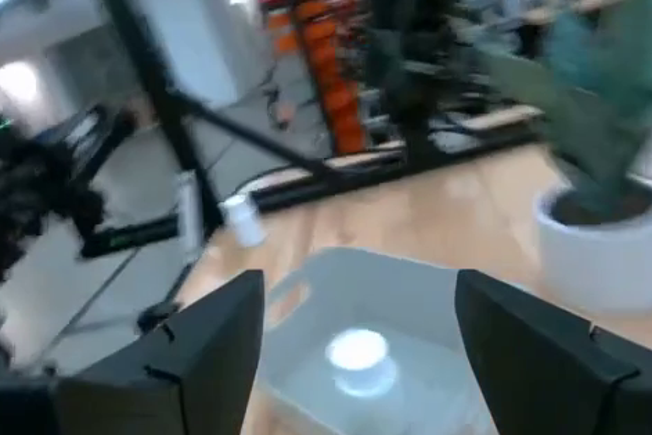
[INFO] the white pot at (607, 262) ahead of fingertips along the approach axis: 0.197 meters
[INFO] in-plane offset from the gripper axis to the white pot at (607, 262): right by 0.206 meters, then down by 0.096 meters
